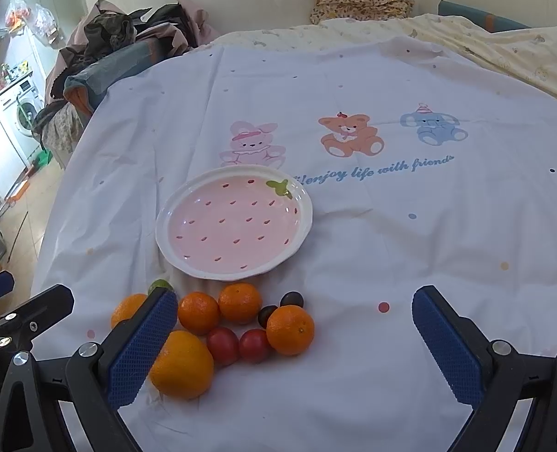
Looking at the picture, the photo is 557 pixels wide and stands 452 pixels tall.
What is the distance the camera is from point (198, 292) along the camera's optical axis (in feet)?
0.91

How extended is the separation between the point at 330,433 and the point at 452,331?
6.49 inches

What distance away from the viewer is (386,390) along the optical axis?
0.19 metres

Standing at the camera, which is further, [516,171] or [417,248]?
[516,171]

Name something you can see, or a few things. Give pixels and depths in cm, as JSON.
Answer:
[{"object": "white sheet", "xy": [399, 251], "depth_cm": 29.4}, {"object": "empty strawberry plate", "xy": [233, 224], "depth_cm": 37.4}]

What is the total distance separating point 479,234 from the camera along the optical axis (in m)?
0.28

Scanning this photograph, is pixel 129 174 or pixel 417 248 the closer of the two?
pixel 417 248

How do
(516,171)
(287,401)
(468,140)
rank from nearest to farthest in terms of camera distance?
1. (287,401)
2. (516,171)
3. (468,140)

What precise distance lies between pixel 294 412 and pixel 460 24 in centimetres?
133.9

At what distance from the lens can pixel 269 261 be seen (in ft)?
0.98

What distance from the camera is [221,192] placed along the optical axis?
1.344 ft

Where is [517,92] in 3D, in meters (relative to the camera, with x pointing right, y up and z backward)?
(0.597, 0.326, -0.461)

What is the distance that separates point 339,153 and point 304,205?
0.417 ft

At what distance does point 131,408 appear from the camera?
20.0cm

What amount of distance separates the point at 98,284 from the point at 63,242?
4.95 inches

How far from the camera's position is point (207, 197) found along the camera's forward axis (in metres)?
0.40

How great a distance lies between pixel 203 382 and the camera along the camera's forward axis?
21.0cm

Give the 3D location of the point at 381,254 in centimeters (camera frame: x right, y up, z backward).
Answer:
(11.2, -3.3, -29.6)
